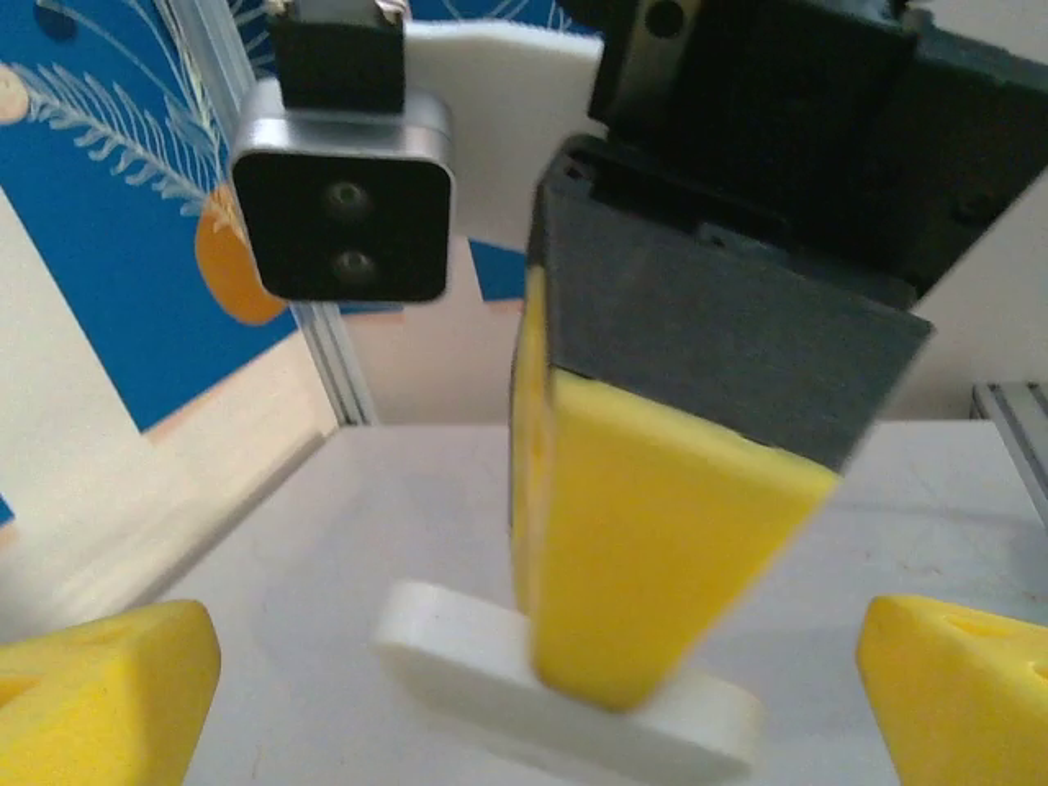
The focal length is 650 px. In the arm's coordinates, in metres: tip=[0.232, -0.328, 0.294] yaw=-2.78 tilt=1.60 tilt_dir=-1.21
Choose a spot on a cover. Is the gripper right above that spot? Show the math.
Cover: pixel (442, 655)
Going straight down, the gripper lands at: (535, 631)
Offset right in the image: about -0.010 m
Offset up in the image: about -0.010 m
Image right, in the arm's axes = (cos(yaw), sin(yaw)) = (cos(-2.78), sin(-2.78)) = (-0.935, -0.354)
Image up, in the arm's axes = (-sin(yaw), cos(yaw)) = (0.354, -0.935)
Move = offset right * image right + offset up * image up = -0.010 * (-0.935, -0.354) + (-0.010) * (0.354, -0.935) = (0.006, 0.013) m
Target = tip + move = (0.232, -0.328) + (0.006, 0.013) = (0.238, -0.315) m
Distance to move = sqrt(0.006^2 + 0.013^2) = 0.014 m
Lined up (within 0.02 m)? 0.014 < 0.02, so yes
